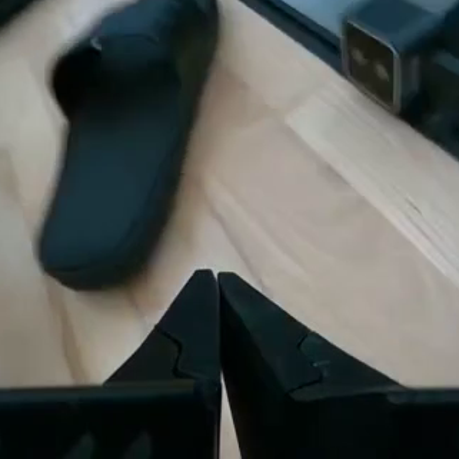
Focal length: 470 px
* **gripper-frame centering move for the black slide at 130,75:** Left: 4.3 centimetres, up: 3.0 centimetres
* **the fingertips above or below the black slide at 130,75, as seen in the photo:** Below
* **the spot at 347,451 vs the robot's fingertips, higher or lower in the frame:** Lower
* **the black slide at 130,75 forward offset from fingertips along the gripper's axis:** 25.8 centimetres
